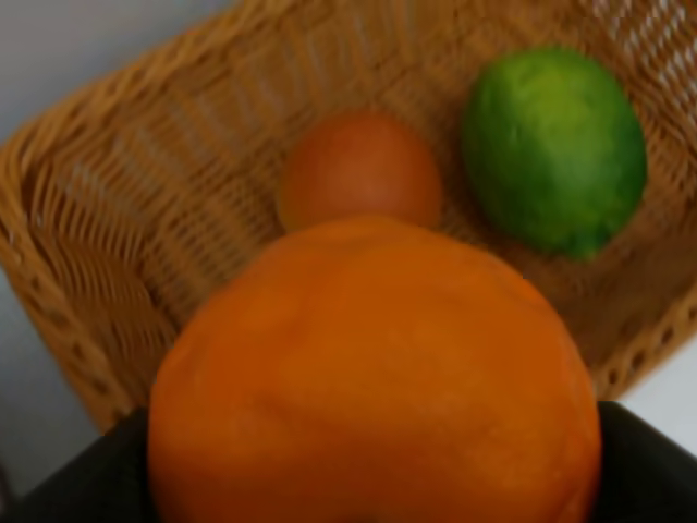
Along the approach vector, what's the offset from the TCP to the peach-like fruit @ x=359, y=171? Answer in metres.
0.126 metres
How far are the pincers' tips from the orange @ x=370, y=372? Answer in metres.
0.040 metres
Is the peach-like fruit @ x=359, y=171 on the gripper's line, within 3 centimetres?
yes
